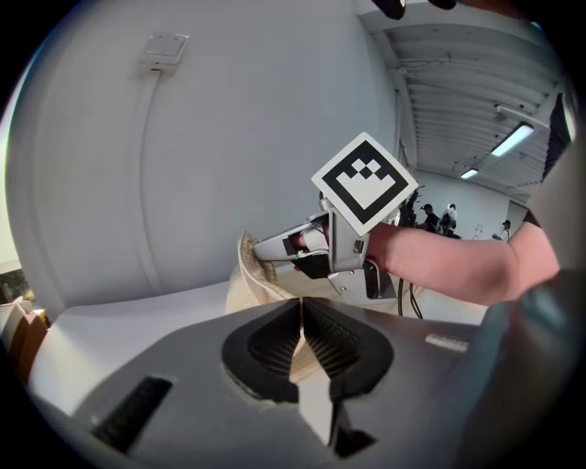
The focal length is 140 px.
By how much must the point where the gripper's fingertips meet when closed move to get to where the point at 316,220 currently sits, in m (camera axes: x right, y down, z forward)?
(0.011, -0.066, 0.024)

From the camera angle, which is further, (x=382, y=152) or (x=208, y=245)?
(x=208, y=245)

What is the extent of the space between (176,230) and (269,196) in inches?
9.72

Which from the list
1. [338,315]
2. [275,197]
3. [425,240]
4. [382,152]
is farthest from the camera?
[275,197]

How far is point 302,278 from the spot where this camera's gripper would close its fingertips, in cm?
23.3

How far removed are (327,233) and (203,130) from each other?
319mm

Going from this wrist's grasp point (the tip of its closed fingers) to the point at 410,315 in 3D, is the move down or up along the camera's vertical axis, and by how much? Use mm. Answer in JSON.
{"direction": "down", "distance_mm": 117}

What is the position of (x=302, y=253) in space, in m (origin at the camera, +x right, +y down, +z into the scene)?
(0.006, 0.023, 0.151)

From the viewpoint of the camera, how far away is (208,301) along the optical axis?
221 mm

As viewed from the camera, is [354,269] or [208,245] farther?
[208,245]

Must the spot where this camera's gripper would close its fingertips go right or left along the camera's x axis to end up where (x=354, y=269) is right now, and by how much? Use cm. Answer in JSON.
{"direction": "right", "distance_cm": 5.0}

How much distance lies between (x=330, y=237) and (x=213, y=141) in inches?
12.29

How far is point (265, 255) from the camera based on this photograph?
0.169 meters

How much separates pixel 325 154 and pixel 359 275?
0.504 metres

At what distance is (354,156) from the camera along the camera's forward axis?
0.104 m

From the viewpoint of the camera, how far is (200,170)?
9.49 inches

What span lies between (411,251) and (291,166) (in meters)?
0.381

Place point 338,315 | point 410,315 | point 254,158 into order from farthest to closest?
point 254,158, point 410,315, point 338,315

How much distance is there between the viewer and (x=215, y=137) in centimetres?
23.8

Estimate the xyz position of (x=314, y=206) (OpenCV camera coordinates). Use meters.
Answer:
(0.069, -0.102, 0.530)

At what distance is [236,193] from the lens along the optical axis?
0.312m

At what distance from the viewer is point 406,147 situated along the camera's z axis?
7.680 ft

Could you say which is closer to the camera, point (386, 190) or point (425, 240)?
point (386, 190)

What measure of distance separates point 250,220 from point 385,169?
0.327 meters

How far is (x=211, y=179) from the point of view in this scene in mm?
264

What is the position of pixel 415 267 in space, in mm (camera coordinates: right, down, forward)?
(135, 39, 127)

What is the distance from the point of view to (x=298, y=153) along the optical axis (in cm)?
40.3
